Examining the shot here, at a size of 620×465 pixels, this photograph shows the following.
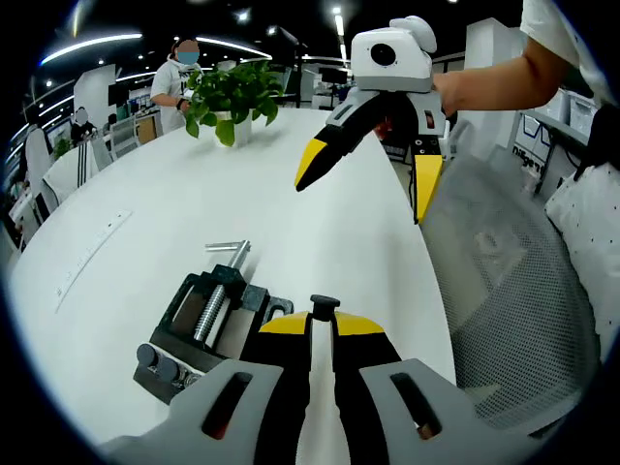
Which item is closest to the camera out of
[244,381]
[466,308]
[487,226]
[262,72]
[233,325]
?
[244,381]

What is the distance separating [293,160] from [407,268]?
0.412 m

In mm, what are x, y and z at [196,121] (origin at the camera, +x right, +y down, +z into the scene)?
(-376, -316, 493)

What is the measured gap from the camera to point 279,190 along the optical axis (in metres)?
0.403

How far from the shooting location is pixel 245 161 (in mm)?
518

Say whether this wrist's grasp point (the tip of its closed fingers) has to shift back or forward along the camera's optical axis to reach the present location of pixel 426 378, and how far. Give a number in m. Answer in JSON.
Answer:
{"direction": "back", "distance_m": 0.070}

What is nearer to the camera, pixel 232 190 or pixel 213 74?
pixel 232 190

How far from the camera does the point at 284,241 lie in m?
0.289

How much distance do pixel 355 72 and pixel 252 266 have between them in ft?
0.827

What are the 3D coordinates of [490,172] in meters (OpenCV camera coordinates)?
(0.284, -0.084, 0.239)

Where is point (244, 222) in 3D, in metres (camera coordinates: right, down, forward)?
(-0.118, -0.003, 0.314)

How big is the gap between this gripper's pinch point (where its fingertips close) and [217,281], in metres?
0.116

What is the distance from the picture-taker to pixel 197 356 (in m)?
0.110

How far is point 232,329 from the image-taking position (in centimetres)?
15.3

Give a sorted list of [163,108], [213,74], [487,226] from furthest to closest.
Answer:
[163,108] > [213,74] > [487,226]

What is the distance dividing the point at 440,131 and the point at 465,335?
23.6 centimetres

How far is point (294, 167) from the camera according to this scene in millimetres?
504

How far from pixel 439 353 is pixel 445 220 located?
220 mm

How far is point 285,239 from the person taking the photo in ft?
0.958

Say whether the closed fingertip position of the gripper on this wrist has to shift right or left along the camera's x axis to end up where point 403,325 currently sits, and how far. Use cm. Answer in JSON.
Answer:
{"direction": "right", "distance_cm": 9.3}

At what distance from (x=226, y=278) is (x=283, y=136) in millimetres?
704

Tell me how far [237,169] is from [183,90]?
4.008 feet

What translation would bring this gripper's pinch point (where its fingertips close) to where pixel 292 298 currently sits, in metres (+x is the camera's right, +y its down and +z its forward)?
(-0.032, 0.025, 0.101)

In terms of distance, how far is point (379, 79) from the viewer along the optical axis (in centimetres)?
15.4

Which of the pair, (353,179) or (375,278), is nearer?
(375,278)

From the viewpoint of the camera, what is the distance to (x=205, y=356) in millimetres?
113
